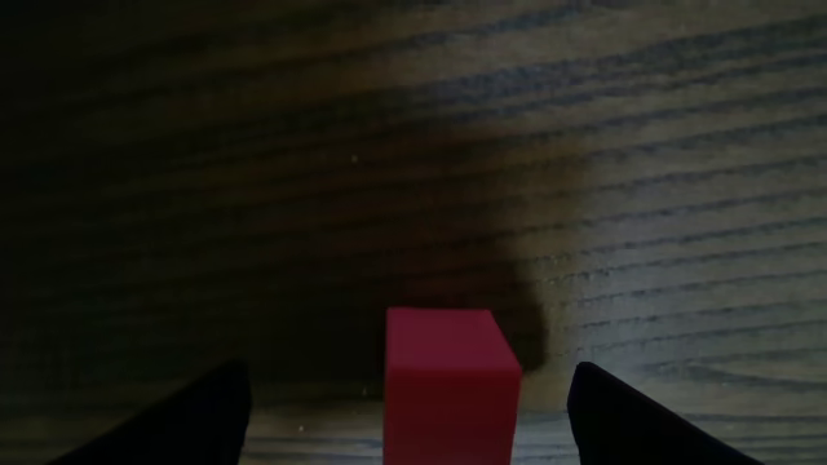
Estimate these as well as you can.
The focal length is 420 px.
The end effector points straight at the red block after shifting 0.4 inches to the right and 0.7 inches up.
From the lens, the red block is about 3.1 inches away.
